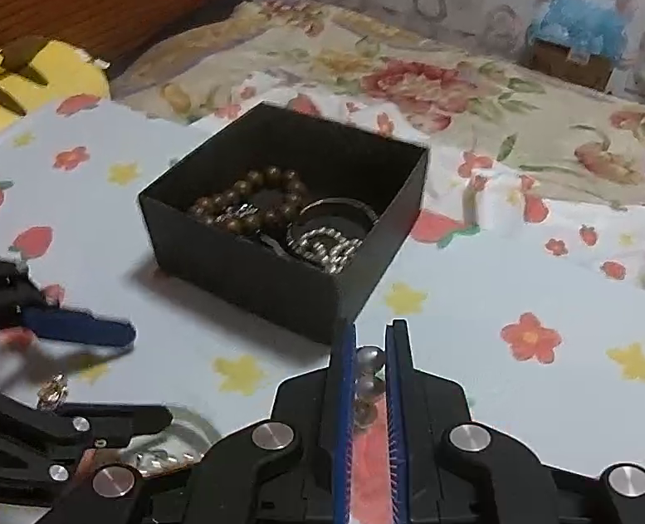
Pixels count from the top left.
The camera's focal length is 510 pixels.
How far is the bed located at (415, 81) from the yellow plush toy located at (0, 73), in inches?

Approximately 35 inches.

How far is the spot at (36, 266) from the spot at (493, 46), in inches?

Approximately 80 inches.

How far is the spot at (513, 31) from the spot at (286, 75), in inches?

Approximately 47 inches.

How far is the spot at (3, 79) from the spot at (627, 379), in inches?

Approximately 34 inches.

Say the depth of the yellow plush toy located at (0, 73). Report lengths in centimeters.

That's 64 centimeters.

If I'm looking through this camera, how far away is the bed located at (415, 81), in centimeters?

I'd say 115 centimeters.

